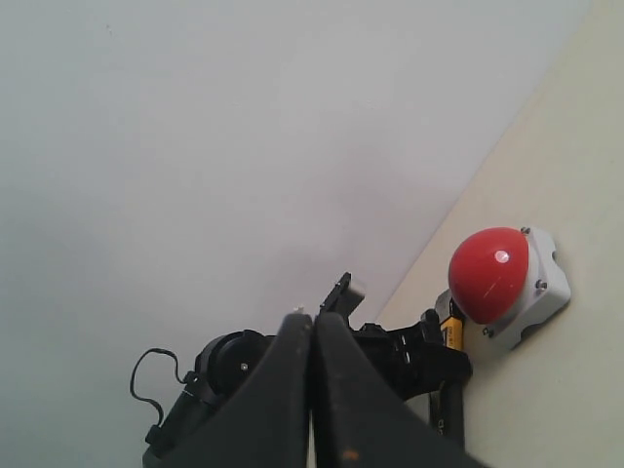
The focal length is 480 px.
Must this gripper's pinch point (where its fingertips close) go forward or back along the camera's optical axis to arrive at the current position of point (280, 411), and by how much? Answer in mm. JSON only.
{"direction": "back", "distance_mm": 46}

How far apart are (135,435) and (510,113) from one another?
0.85 meters

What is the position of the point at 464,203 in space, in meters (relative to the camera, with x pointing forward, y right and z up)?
(0.660, 0.211, 0.017)

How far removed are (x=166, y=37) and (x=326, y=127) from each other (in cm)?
21.9

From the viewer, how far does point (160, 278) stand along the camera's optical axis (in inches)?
29.05

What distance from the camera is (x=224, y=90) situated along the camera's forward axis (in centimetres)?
59.8

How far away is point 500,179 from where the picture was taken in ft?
1.94

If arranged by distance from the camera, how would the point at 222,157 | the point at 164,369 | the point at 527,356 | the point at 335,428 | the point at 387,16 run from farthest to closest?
the point at 164,369
the point at 222,157
the point at 387,16
the point at 527,356
the point at 335,428

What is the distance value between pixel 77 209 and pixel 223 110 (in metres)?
0.26

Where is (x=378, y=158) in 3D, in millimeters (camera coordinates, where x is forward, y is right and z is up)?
(648, 92, 77)

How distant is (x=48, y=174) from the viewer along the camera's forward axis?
649mm

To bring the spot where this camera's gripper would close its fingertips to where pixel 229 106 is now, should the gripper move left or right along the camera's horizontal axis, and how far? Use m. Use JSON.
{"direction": "left", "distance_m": 0.102}

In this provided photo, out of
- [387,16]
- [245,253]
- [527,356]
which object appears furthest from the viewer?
[245,253]

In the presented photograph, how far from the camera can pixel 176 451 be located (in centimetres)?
6.3

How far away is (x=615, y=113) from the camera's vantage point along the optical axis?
435 millimetres

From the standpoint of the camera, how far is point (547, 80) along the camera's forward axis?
0.59 meters

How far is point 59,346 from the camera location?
801mm

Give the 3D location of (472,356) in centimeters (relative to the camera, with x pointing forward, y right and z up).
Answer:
(49.0, 16.4, -14.3)

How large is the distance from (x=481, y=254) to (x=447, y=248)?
23.6 centimetres

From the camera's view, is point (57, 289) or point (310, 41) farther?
point (57, 289)

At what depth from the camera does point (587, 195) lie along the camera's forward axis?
1.400 feet

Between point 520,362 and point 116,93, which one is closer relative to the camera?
point 520,362

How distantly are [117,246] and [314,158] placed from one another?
319 mm

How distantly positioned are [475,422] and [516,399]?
0.06 metres

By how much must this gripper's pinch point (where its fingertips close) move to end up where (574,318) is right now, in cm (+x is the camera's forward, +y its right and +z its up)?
(26.0, 20.7, -4.8)

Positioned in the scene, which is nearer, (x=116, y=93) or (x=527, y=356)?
(x=527, y=356)

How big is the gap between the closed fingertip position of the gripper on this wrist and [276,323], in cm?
68.7
